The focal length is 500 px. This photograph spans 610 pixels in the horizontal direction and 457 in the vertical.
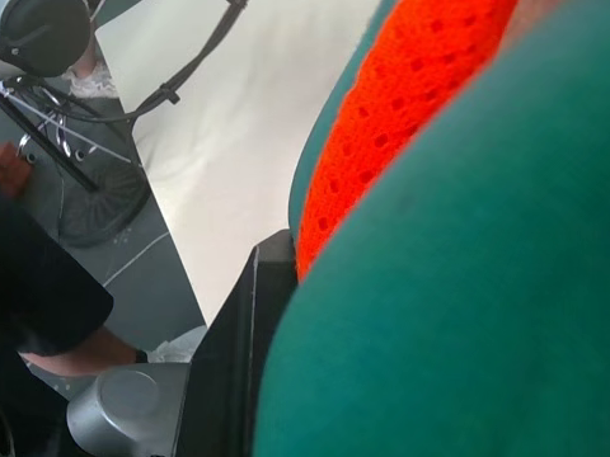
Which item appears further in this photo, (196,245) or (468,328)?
(196,245)

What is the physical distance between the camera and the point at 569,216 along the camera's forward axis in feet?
0.17

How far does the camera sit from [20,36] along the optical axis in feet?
1.01

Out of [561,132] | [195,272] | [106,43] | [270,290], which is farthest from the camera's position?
[106,43]

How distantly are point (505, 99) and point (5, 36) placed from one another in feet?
1.14

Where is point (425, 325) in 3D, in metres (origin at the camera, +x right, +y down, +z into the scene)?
(0.012, 0.010, 0.053)

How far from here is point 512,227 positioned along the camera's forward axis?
52mm

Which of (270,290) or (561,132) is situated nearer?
(561,132)

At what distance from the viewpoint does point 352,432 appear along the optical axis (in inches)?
2.15

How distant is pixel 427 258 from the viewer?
0.05m

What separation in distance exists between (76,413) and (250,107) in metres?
0.31

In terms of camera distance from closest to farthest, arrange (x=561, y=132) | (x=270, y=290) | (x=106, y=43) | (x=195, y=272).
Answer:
(x=561, y=132) → (x=270, y=290) → (x=195, y=272) → (x=106, y=43)

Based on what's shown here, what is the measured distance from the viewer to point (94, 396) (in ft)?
1.42

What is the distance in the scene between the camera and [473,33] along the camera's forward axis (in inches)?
2.46

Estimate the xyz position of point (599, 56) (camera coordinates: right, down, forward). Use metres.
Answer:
(0.028, -0.017, 0.049)

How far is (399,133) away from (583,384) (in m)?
0.04

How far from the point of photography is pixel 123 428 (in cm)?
41.6

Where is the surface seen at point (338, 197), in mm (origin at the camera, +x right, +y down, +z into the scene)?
(4, -4, 67)

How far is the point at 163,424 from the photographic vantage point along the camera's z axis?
419 mm

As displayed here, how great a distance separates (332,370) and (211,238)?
30.3 centimetres

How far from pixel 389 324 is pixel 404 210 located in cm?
1.2

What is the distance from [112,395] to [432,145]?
17.39 inches

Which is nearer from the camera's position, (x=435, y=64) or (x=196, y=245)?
(x=435, y=64)
